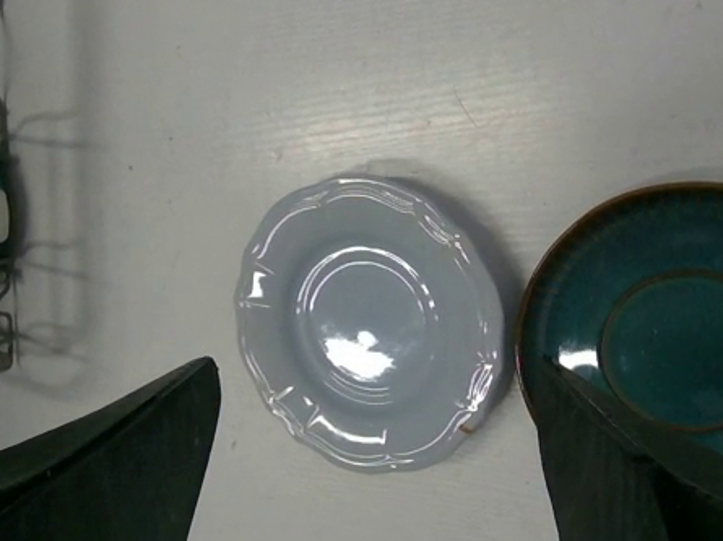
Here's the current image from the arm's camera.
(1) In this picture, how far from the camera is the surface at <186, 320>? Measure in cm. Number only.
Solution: 39.3
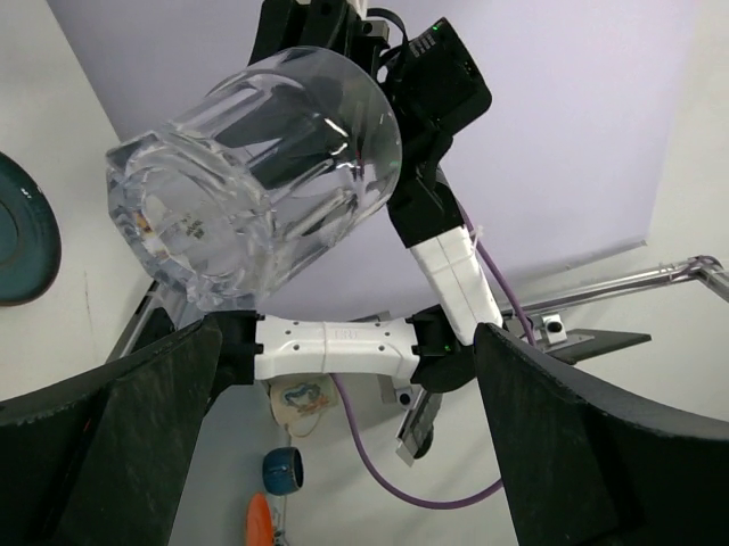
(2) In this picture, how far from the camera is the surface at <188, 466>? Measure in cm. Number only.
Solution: 12.5
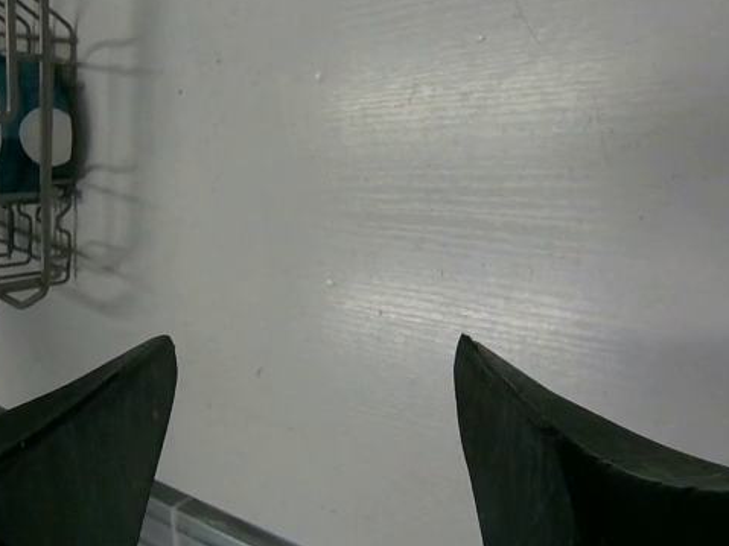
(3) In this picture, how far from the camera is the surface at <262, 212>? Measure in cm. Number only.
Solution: 34.2
